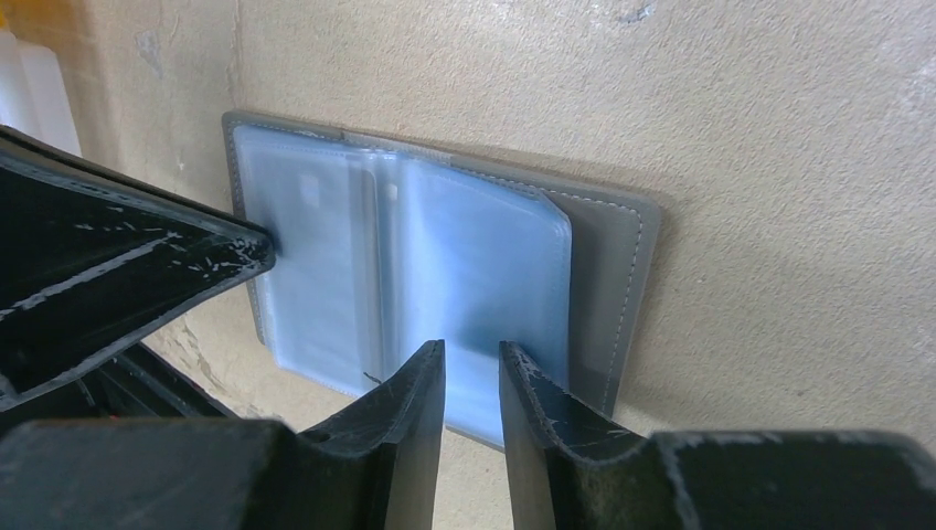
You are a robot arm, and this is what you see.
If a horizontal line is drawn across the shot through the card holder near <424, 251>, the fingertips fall below it.
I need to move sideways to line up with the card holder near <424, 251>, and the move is 1.5 cm left.
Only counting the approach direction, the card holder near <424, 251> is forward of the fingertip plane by 2.6 cm.
